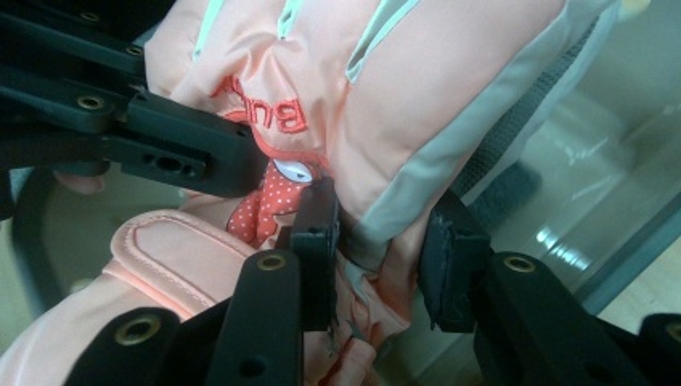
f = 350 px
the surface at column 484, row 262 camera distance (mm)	73
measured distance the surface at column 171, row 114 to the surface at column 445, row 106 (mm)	73
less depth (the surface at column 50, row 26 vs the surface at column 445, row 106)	surface at column 445, row 106
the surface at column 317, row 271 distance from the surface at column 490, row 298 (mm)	34
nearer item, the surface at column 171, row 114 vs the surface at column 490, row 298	surface at column 490, row 298
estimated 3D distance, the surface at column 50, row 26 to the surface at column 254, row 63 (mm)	65
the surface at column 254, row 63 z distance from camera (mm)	98
